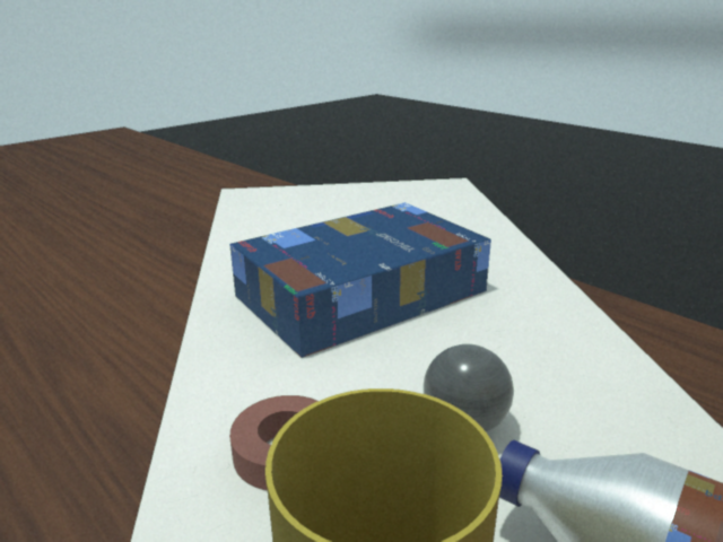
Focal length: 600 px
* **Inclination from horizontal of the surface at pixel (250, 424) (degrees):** 0°
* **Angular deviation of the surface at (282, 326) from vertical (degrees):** 0°
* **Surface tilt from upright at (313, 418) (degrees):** 0°
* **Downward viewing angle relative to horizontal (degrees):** 25°
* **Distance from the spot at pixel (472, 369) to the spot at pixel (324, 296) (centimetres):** 14.1 cm
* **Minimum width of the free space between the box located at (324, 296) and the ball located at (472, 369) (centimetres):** 10.0 cm
